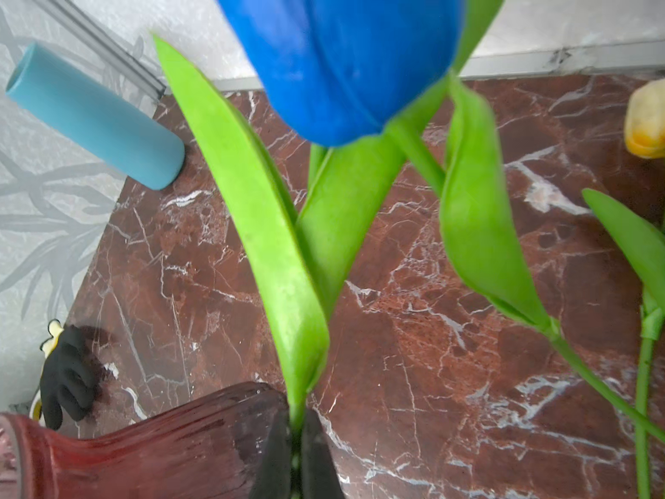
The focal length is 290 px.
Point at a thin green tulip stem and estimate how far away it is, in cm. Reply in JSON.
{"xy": [601, 385], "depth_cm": 18.3}
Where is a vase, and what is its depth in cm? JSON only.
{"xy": [52, 89], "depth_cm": 35.1}
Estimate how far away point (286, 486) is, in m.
0.064
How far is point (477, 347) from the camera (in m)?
0.225
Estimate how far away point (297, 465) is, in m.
0.072
